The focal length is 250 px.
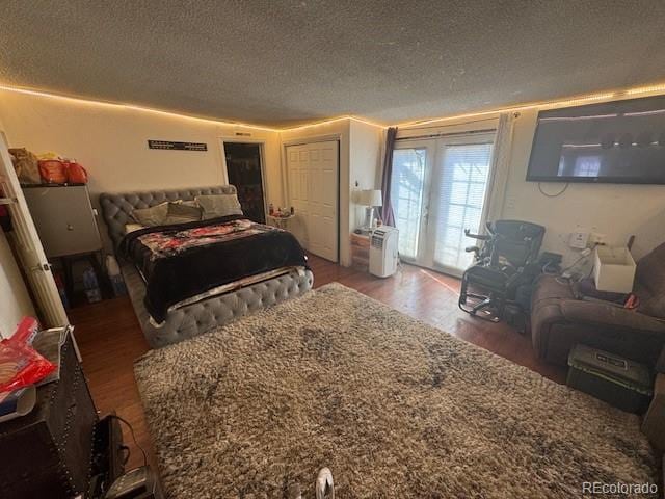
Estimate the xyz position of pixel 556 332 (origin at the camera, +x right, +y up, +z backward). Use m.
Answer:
(1.70, -0.63, -1.93)

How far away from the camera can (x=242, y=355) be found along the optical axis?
2.11 m

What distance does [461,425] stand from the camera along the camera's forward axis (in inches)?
60.5

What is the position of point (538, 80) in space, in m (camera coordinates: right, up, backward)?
(1.68, 1.37, -2.07)

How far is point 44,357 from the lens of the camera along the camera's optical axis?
3.24 feet

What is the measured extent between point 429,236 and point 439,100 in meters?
1.93

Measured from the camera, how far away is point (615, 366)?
1.66 metres

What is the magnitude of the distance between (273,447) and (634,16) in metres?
2.86

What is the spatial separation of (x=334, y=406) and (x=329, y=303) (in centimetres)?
135

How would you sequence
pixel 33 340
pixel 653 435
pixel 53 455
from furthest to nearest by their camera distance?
pixel 653 435 > pixel 33 340 > pixel 53 455

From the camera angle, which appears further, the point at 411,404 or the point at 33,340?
the point at 411,404

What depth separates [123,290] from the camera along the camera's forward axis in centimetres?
321

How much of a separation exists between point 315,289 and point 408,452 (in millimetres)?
2091

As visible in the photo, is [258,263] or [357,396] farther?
[258,263]

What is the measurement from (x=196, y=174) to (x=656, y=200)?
5430 mm

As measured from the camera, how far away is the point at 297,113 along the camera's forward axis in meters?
3.38

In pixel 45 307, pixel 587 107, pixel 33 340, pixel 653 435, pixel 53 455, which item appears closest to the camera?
pixel 53 455

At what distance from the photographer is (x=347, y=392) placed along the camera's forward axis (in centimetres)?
176

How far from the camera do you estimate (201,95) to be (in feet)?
8.59

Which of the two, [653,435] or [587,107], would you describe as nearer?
[653,435]

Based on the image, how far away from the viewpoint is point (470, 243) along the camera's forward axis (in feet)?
11.8

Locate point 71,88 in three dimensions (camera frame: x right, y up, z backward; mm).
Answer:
(-2566, 1576, -2498)

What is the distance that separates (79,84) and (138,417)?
293 cm
